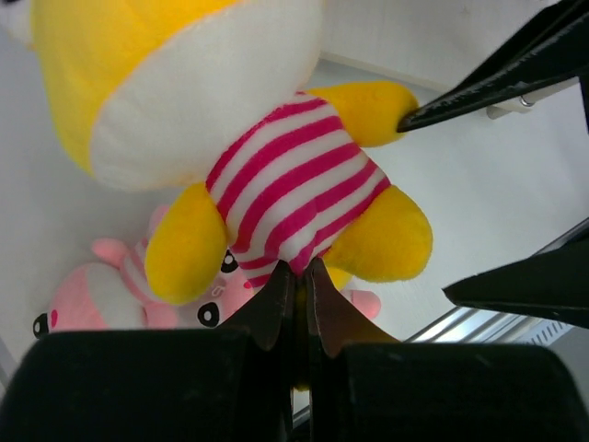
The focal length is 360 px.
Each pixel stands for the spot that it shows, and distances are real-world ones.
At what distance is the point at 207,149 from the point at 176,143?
11mm

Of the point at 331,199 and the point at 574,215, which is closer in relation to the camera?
the point at 331,199

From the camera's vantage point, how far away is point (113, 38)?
0.10 metres

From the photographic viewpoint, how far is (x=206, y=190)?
0.461 ft

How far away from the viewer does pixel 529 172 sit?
567 millimetres

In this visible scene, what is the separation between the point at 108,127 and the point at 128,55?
0.96 inches

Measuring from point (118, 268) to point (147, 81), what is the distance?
1.112 feet

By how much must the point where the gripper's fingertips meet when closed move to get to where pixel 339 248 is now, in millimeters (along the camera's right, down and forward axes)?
(15, -9, -9)

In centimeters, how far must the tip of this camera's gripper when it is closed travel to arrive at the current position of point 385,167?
39.1

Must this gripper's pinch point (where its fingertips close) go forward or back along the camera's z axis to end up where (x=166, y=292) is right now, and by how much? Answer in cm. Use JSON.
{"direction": "back", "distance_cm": 2.1}

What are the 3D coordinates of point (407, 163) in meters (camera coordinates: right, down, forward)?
(0.156, -0.084, 0.517)

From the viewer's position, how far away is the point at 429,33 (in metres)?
0.47

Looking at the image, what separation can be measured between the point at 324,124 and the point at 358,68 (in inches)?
14.29

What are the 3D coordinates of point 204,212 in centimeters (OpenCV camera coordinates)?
(-3.6, -0.4, 13.7)

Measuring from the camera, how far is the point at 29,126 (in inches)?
16.42

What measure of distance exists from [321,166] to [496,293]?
0.311 feet

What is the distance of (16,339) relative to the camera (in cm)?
40.1

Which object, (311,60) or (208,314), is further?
(208,314)

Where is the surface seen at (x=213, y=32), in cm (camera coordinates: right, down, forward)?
(-2.5, -5.5, 10.3)

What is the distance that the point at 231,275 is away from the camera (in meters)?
0.41

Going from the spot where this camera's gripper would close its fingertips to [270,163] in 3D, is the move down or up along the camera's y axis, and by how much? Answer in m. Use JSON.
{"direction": "up", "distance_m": 0.040}

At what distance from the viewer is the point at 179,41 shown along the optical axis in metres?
0.10

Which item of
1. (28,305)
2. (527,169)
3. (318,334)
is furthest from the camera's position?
(527,169)

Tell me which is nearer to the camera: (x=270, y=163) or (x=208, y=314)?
(x=270, y=163)

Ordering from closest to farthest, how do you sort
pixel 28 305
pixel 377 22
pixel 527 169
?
pixel 28 305
pixel 377 22
pixel 527 169

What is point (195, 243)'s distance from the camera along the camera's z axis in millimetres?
131

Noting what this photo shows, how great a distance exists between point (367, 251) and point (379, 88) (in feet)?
0.22
